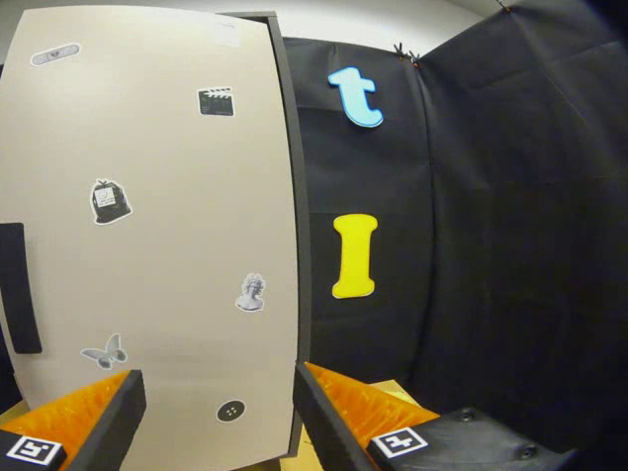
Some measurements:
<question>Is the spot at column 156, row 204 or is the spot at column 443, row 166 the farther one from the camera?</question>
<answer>the spot at column 443, row 166</answer>
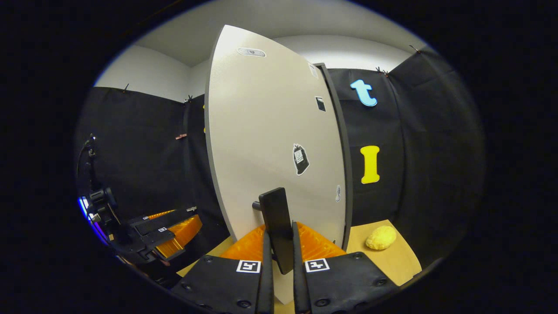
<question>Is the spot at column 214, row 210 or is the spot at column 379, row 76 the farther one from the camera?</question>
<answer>the spot at column 214, row 210</answer>
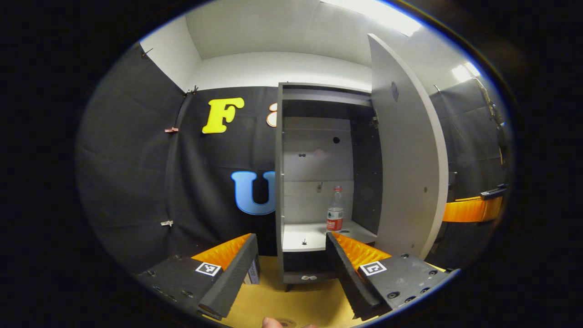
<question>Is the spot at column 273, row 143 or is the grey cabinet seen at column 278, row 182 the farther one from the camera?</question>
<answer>the spot at column 273, row 143</answer>
